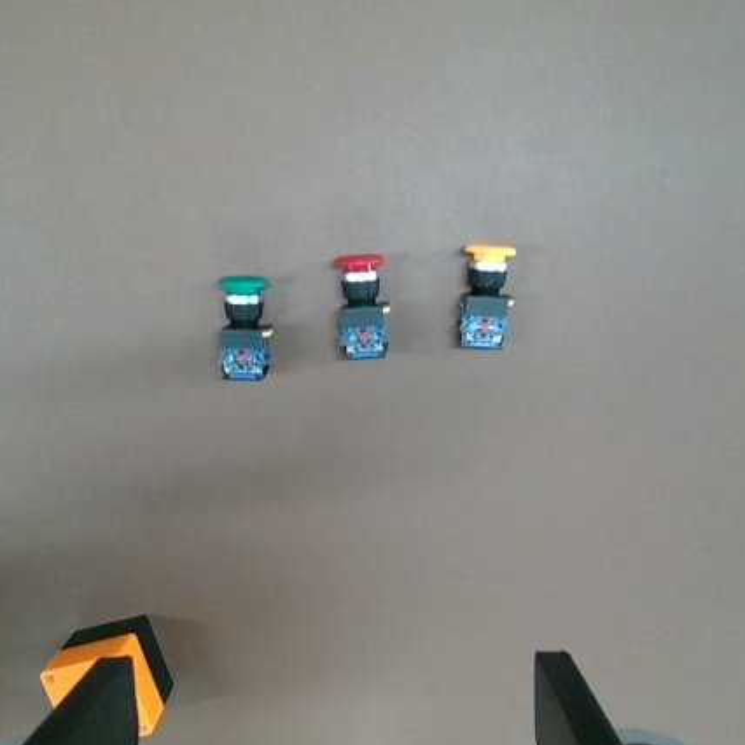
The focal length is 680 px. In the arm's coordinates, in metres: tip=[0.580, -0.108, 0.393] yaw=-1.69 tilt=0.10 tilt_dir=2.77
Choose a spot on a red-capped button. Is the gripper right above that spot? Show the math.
Red-capped button: at (354, 263)
Spot straight below the gripper: (373, 386)
Error right in the image ≈ -0.012 m
Error up in the image ≈ 0.098 m
Image right, in the arm's axes = (cos(yaw), sin(yaw)) = (cos(-1.69), sin(-1.69)) = (-0.119, -0.993)
Image up, in the arm's axes = (-sin(yaw), cos(yaw)) = (0.993, -0.119)
Move = error right × image right + error up × image up = -0.012 × (-0.119, -0.993) + 0.098 × (0.993, -0.119) = (0.099, 0.000) m
New position = tip + move = (0.580, -0.108) + (0.099, 0.000) = (0.679, -0.108) m
Distance to move = √(0.099² + 0.000²) = 0.099 m
Lined up (within 0.02 m)? 0.099 ≥ 0.02, so no
